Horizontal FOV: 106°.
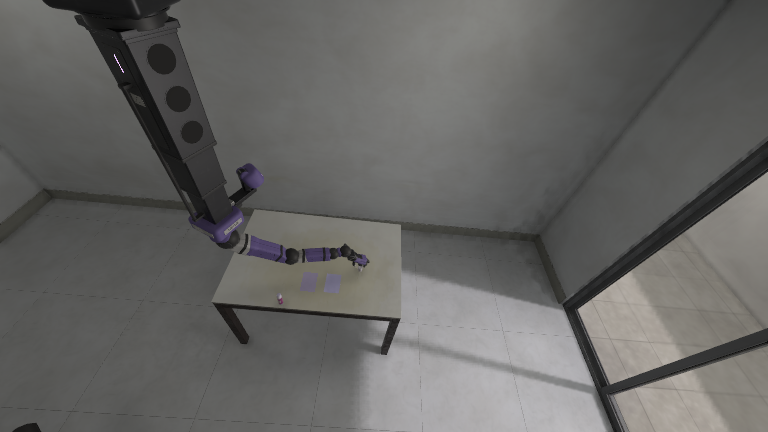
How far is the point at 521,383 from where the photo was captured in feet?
7.90

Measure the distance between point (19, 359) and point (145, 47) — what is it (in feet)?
9.29

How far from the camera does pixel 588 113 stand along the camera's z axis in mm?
2304

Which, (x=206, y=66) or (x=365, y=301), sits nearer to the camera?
(x=365, y=301)

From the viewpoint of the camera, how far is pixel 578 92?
7.164 ft

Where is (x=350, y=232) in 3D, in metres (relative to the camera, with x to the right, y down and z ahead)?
(-0.266, 0.131, 2.311)

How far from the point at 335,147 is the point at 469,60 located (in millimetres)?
1260

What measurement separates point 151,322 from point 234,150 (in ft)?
5.21

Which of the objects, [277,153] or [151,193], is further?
[151,193]

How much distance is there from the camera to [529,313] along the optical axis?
285.0cm

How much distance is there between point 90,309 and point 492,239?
3887mm

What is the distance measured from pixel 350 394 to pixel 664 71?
327.6 centimetres

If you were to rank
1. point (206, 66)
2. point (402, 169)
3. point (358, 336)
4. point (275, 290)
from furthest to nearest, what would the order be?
point (402, 169) → point (358, 336) → point (206, 66) → point (275, 290)

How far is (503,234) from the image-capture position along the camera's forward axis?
3.41 m

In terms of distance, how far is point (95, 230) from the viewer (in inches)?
114.44

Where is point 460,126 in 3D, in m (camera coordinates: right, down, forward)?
(0.633, -0.741, 2.408)

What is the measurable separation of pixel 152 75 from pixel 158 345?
7.578ft

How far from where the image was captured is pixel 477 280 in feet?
9.96

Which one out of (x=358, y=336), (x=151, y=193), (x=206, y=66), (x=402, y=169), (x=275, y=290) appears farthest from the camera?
(x=151, y=193)

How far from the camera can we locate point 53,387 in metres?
2.03

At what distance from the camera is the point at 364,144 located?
2554mm

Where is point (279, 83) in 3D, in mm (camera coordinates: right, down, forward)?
(-782, -991, 2176)
